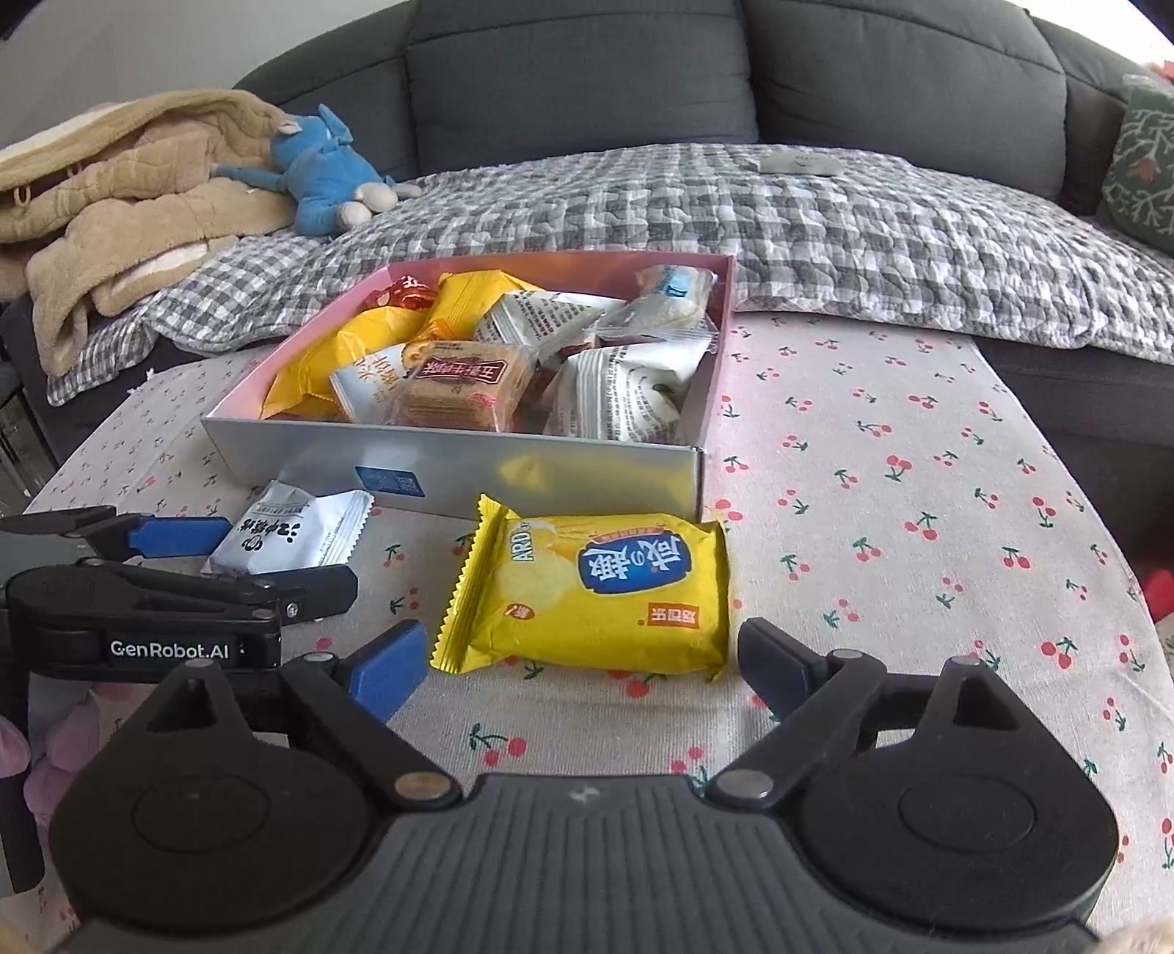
What's the end-to-end length of the yellow cracker packet at x=564, y=591? No need to be exact.
Answer: Maybe 8cm.
Which is nearer in depth, the yellow cracker packet at x=564, y=591 or the blue plush toy at x=336, y=190?
Answer: Pretty sure it's the yellow cracker packet.
